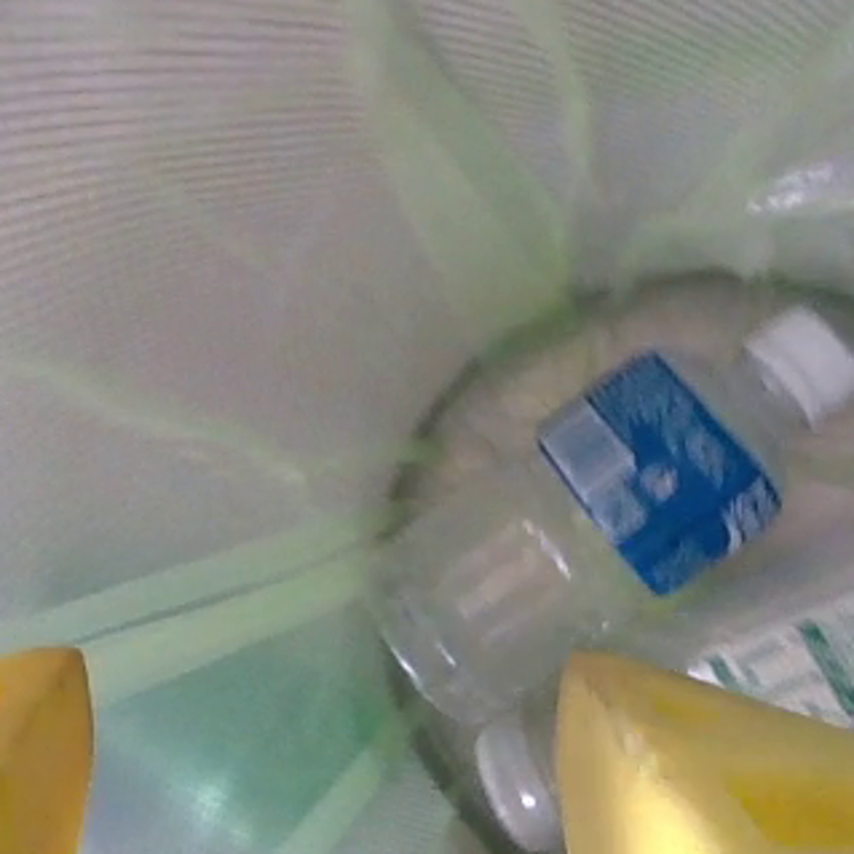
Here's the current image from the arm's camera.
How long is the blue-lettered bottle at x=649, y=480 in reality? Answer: Estimated 7.1 inches.
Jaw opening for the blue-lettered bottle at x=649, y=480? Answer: Around 2.4 inches, I'd say.
